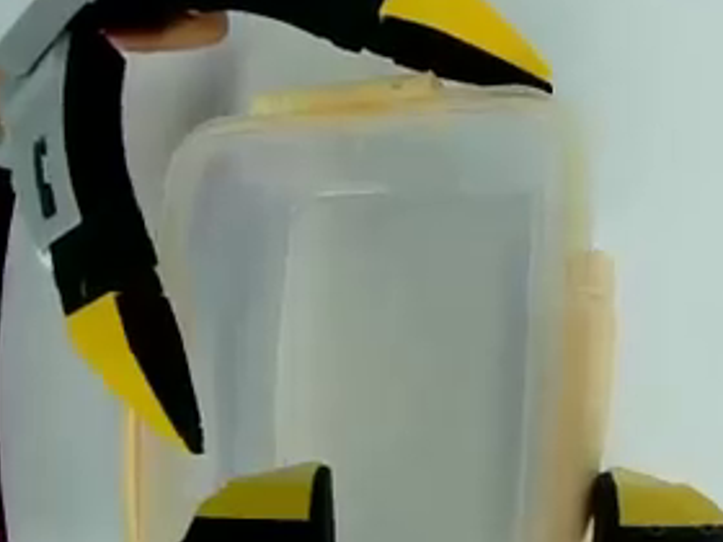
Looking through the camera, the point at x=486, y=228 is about 207 millimeters away.
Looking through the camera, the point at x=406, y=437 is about 210 millimeters away.
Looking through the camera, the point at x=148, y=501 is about 164 millimeters away.
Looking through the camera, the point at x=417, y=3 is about 131 millimeters away.
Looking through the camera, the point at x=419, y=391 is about 210 millimeters away.
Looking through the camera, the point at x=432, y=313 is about 213 millimeters away.
